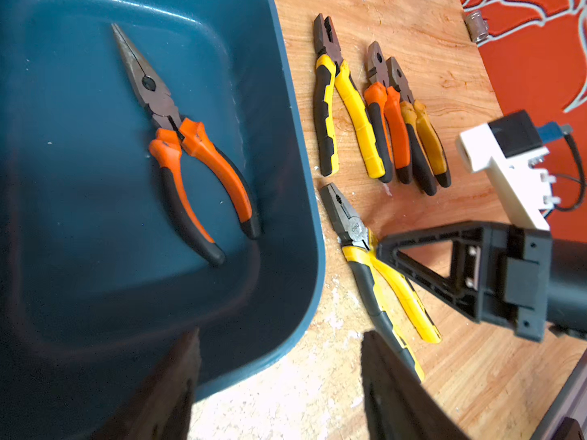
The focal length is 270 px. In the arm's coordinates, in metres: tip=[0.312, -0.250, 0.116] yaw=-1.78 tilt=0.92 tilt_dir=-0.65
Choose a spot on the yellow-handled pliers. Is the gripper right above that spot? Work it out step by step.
Yellow-handled pliers: at (333, 71)
Spot straight below the gripper: (200, 320)
Offset right in the picture ≈ 0.113 m
Offset up in the picture ≈ 0.217 m
Picture right, in the arm's axes = (cos(yaw), sin(yaw)) = (cos(-1.78), sin(-1.78)) = (-0.208, -0.978)
Picture up, in the arm's axes = (-sin(yaw), cos(yaw)) = (0.978, -0.208)
Move = offset right × picture right + offset up × picture up = 0.113 × (-0.208, -0.978) + 0.217 × (0.978, -0.208) = (0.189, -0.156) m
Target = tip + move = (0.312, -0.250) + (0.189, -0.156) = (0.501, -0.406) m
Distance to move = √(0.189² + (-0.156)²) = 0.245 m
Lined up (within 0.02 m)? 0.245 ≥ 0.02, so no
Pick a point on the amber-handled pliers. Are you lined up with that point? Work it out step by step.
Amber-handled pliers: at (181, 134)
Spot straight below the gripper: (200, 320)
Offset right in the picture ≈ -0.027 m
Offset up in the picture ≈ 0.112 m
Picture right, in the arm's axes = (cos(yaw), sin(yaw)) = (cos(-1.78), sin(-1.78)) = (-0.208, -0.978)
Picture up, in the arm's axes = (-sin(yaw), cos(yaw)) = (0.978, -0.208)
Move = offset right × picture right + offset up × picture up = -0.027 × (-0.208, -0.978) + 0.112 × (0.978, -0.208) = (0.115, 0.003) m
Target = tip + move = (0.312, -0.250) + (0.115, 0.003) = (0.427, -0.247) m
Distance to move = √(0.115² + 0.003²) = 0.115 m
Lined up (within 0.02 m)? 0.115 ≥ 0.02, so no
